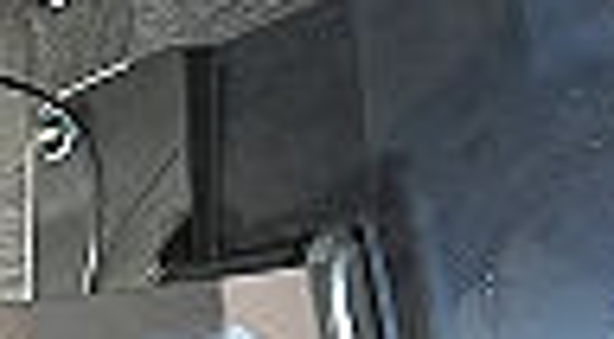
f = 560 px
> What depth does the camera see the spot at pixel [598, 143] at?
38.4cm.
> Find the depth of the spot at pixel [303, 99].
55.5cm.
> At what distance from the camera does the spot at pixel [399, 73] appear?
47.5cm.
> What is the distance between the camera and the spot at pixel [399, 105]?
46.8cm.
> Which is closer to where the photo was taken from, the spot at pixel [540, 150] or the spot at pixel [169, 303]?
The spot at pixel [169, 303].
